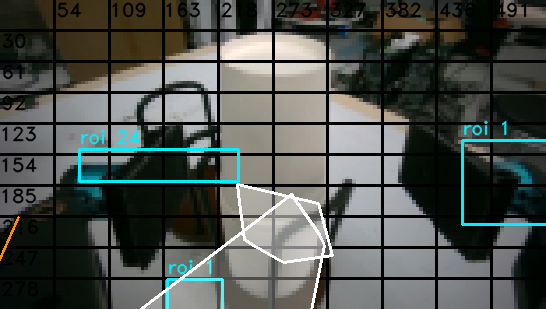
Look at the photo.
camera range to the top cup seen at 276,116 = 12.4 centimeters
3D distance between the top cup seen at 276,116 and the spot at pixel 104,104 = 46.2 centimeters
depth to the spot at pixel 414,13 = 250.8 centimeters
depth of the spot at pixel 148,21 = 175.5 centimeters
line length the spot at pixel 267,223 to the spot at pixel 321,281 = 11.5 centimeters
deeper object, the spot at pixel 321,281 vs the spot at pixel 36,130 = the spot at pixel 36,130
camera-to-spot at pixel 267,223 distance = 16.2 centimeters
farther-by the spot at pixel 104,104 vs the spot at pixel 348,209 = 16.3 centimeters
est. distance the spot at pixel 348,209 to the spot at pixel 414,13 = 282.9 centimeters
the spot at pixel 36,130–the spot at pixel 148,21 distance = 161.5 centimeters
